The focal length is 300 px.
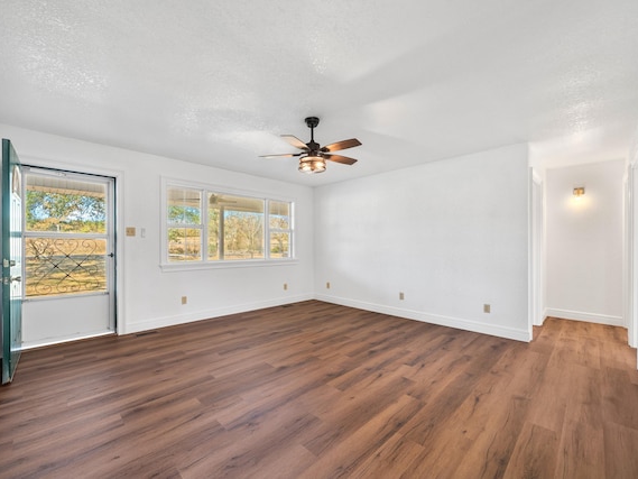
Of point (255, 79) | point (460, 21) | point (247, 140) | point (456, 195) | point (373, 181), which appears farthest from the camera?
point (373, 181)

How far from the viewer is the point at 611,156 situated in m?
4.22

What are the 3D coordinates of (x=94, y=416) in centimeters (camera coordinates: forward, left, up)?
(211, 159, -125)

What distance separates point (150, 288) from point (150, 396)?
7.23 feet

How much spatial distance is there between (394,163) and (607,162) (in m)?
3.10

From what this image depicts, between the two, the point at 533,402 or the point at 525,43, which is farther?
the point at 533,402

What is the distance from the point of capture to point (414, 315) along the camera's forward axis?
4.79 metres

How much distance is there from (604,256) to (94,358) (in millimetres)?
6837

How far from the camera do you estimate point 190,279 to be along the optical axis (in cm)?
463

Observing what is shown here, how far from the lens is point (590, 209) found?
181 inches

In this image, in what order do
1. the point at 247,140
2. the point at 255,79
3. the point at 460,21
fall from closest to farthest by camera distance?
the point at 460,21 → the point at 255,79 → the point at 247,140

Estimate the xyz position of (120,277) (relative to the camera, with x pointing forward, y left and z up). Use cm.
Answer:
(396, 264, -50)

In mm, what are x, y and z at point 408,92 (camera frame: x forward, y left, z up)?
(2482, -739, 1216)

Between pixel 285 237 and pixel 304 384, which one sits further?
pixel 285 237

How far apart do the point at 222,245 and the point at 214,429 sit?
3.50 meters

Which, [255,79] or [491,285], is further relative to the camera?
[491,285]

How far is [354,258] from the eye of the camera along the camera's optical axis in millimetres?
5751

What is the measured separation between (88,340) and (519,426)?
179 inches

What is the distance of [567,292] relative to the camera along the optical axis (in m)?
4.79

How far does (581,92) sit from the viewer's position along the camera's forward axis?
247 cm

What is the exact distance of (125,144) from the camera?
380cm

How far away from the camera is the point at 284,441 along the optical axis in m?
1.87

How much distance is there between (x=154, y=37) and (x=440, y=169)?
155 inches
